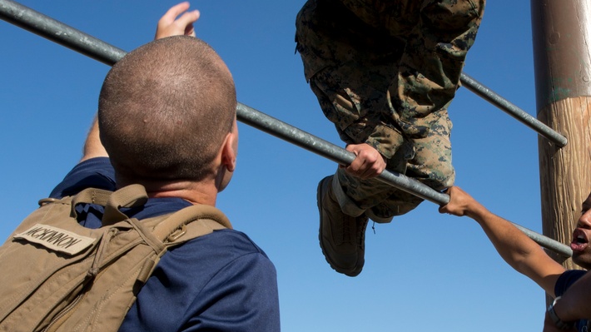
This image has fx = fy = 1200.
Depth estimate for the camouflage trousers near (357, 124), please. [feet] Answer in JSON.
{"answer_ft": 8.9}
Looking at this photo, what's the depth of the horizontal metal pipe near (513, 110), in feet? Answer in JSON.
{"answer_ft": 9.4}
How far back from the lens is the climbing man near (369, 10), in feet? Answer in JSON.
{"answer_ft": 8.5}
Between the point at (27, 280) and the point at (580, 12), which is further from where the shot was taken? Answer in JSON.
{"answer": "point at (580, 12)"}
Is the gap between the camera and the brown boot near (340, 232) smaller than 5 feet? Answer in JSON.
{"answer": false}
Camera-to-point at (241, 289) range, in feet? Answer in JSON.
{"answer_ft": 5.1}
